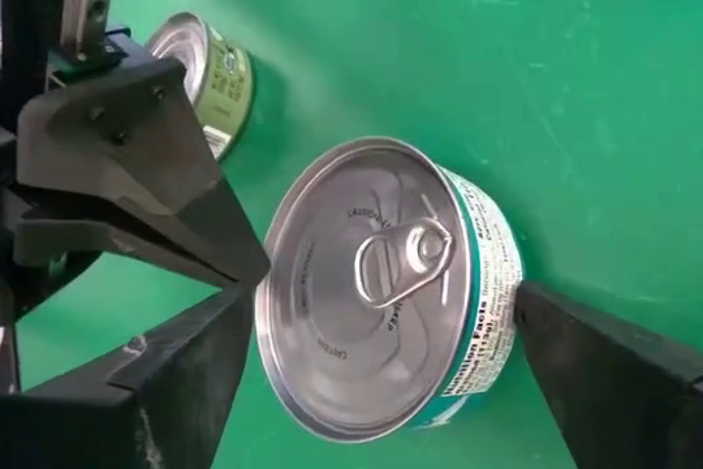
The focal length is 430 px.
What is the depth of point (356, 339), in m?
0.119
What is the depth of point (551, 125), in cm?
12.9
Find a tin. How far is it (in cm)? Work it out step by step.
Pixel: (369, 287)
Edge pixels: (368, 440), (408, 145)
Size in pixels = sqrt((408 - 368)**2 + (440 - 145)**2) = 298 px
True size ~ 7.9 cm
Distance = focal length * true size / size in pixels = 430 * 7.9 / 298 = 11.4 cm
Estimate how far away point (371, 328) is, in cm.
11.6
